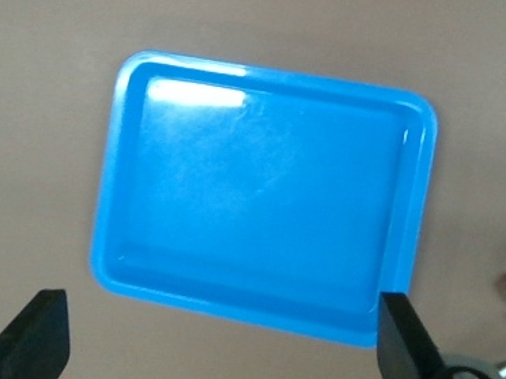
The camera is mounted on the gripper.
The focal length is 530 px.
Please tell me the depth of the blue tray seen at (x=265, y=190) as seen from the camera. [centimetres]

Looks like 56.9 cm.

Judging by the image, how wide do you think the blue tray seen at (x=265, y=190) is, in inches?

The blue tray seen at (x=265, y=190): about 13.0 in.

